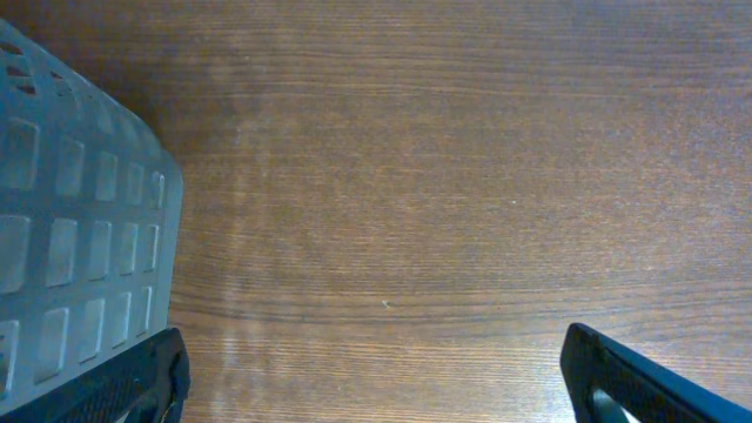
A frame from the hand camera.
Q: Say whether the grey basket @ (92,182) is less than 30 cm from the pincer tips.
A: yes
